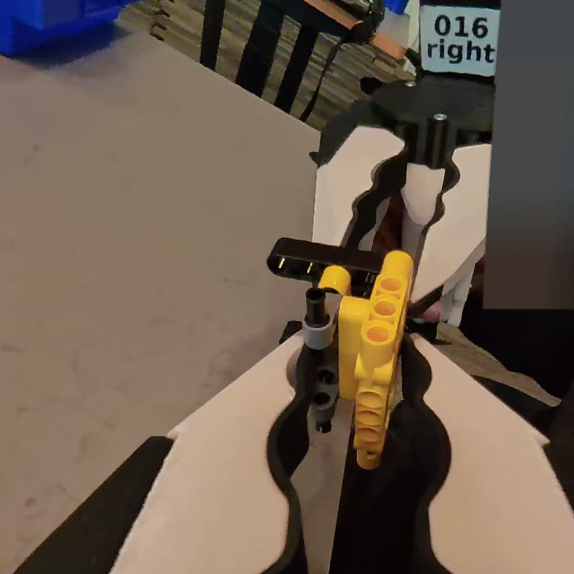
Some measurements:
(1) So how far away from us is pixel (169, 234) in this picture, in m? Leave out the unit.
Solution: 0.300
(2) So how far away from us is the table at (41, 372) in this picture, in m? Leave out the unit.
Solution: 0.195
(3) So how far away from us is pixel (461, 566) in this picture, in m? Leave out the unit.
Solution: 0.061
